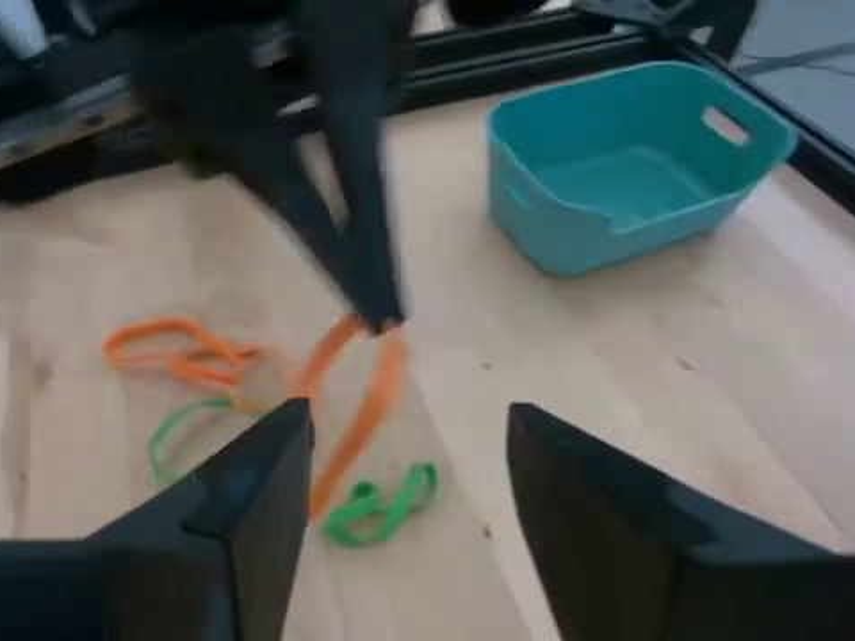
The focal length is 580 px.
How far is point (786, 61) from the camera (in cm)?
203.6
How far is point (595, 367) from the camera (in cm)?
29.3
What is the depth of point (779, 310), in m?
0.31
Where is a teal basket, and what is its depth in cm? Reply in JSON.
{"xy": [627, 164], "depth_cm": 38.5}
